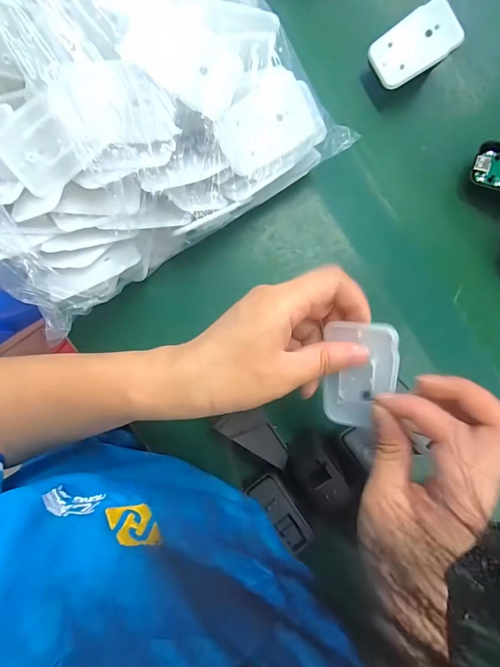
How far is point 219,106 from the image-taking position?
0.253m

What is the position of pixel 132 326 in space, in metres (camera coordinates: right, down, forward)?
(-0.100, -0.006, 0.320)

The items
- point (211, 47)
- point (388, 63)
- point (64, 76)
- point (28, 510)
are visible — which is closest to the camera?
point (28, 510)

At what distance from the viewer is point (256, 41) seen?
0.250 metres

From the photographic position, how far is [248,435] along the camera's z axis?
0.284 meters

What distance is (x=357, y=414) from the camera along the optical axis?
23.4cm

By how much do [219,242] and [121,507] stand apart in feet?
0.731

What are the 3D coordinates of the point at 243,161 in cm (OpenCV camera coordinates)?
(-0.5, -12.3, 26.8)

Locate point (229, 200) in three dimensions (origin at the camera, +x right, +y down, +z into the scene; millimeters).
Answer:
(-15, -100, 283)

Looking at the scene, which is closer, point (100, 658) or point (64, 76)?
point (100, 658)

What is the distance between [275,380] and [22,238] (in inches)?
7.97

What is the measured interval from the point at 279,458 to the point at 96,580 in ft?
0.535

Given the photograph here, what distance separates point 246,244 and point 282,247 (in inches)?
1.28

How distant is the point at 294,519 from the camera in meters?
0.292

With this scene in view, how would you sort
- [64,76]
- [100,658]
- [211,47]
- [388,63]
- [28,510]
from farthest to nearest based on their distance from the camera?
[388,63] → [211,47] → [64,76] → [28,510] → [100,658]

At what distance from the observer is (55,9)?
0.214 m

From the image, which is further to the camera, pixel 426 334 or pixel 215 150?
pixel 426 334

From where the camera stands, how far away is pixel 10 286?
257mm

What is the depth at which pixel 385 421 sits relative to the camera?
21.0cm

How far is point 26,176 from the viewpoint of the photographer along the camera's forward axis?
247mm

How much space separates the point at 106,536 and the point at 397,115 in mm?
397

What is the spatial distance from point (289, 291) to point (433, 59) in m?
0.267
